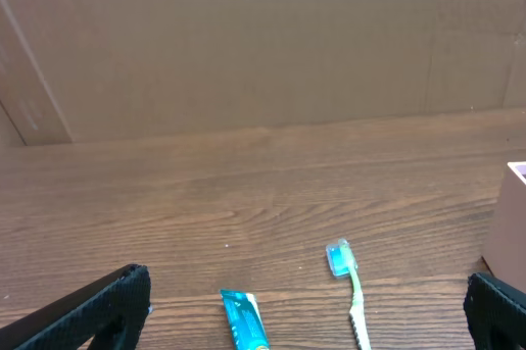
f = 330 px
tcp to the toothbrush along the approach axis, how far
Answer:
0.164 m
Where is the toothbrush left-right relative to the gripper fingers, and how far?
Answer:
0.034 m right
